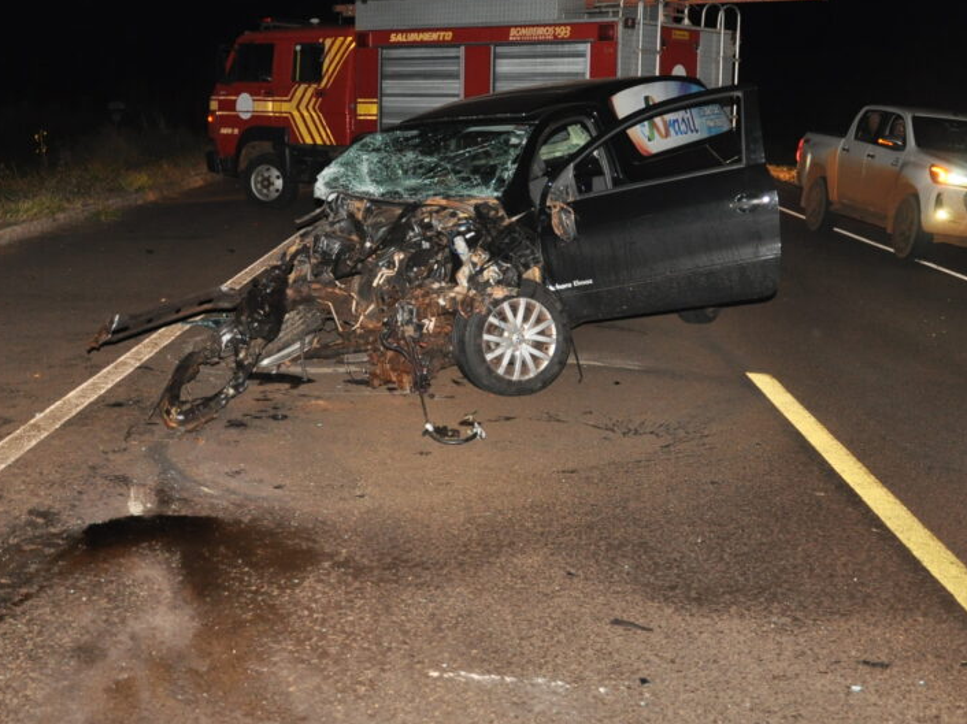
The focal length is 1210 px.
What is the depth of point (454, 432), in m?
6.352
